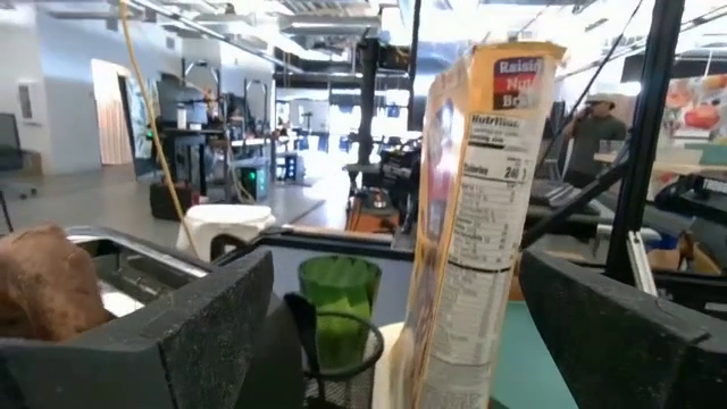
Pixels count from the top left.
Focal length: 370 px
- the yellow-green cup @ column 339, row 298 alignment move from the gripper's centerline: Left: 3.8 centimeters and down: 15.0 centimeters
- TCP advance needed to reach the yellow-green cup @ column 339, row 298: 21.1 centimeters
